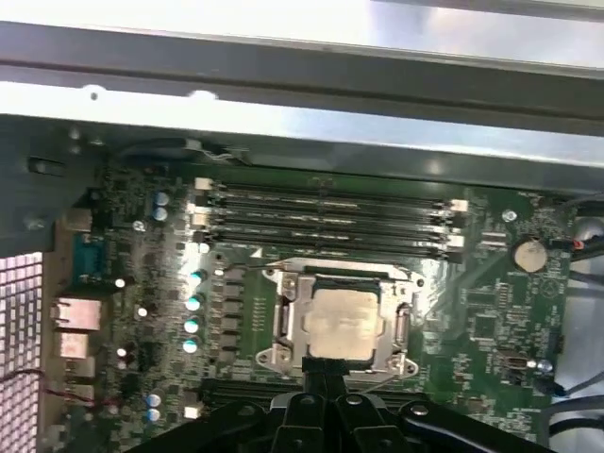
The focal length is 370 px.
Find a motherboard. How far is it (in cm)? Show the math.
Location: (219, 274)
Endpoints: (57, 305), (561, 318)
Size in the image = √((561 - 57)² + (318 - 305)²) = 504 px
True size ≈ 30.8 cm
Depth = focal length · true size / size in the image = 370 · 30.8 / 504 = 22.6 cm
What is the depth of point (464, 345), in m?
0.24
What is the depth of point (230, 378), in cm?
23.9
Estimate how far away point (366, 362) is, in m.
0.23
